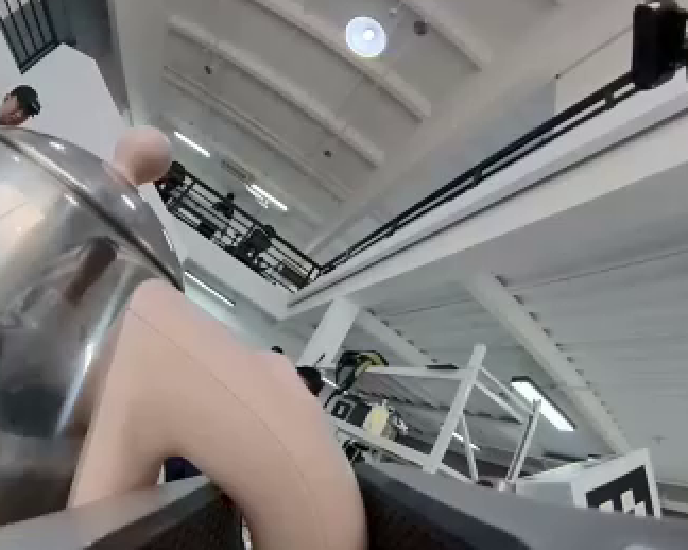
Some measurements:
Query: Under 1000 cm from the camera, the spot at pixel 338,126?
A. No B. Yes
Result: B. Yes
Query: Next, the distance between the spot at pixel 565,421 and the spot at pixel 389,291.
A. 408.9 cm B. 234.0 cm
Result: B. 234.0 cm
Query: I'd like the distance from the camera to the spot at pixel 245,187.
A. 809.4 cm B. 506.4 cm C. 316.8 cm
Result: A. 809.4 cm
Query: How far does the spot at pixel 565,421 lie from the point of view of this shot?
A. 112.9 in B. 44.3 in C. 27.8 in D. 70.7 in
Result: A. 112.9 in
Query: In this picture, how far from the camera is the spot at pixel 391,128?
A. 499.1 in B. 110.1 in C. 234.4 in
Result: C. 234.4 in
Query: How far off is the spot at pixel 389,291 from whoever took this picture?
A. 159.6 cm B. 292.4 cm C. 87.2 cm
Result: B. 292.4 cm
